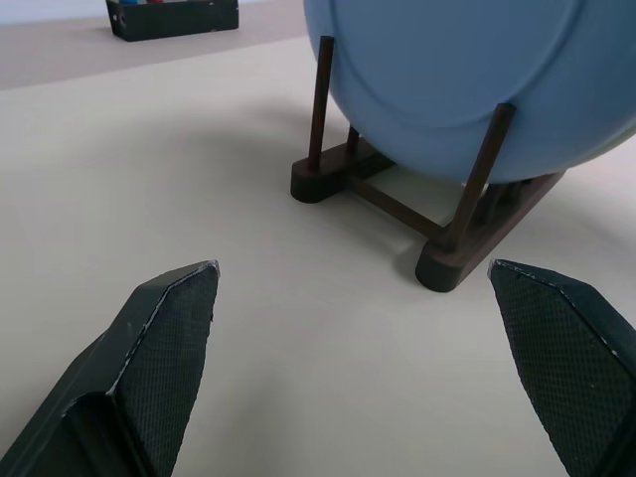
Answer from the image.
1. how much further is the rack near column 466, row 253 than the blue plate near column 466, row 79 from the cam
Tell me briefly.
About 3.4 cm.
2. Could you estimate how much farther pixel column 328, row 216 is from the camera than pixel column 120, row 388? Tell me briefly.
Pixel column 328, row 216 is farther by 20.0 cm.
3. Which is more close to camera, pixel column 511, row 195 or pixel column 336, row 34? Tell me briefly.
Pixel column 336, row 34 sits closer.
4. Depth of pixel column 421, row 140 from the viewer? Tell me briefly.
Looks like 20.8 cm.
5. Work out how far pixel column 472, row 28 is from the camera's viewpoint. Tell me briefly.
It's 16.4 cm away.
6. How far is pixel column 409, row 133 from where the picture was taken? Tell me briefly.
It's 21.1 cm away.
